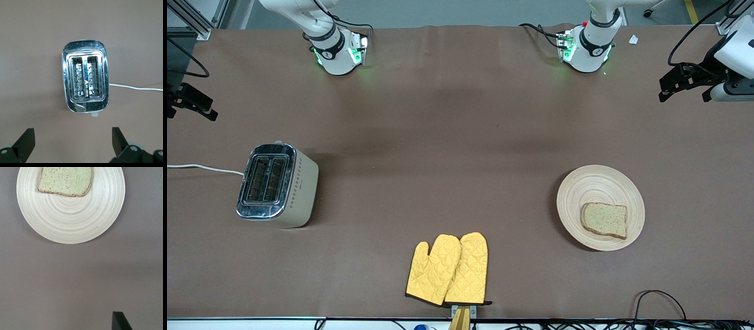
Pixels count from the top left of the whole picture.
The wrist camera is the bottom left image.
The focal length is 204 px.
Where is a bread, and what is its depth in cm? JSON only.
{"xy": [66, 172], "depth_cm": 56.0}
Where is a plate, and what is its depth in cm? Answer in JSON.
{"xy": [74, 218], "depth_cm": 59.9}
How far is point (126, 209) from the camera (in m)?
0.608
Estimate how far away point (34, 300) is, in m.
0.661
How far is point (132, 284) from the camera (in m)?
0.643
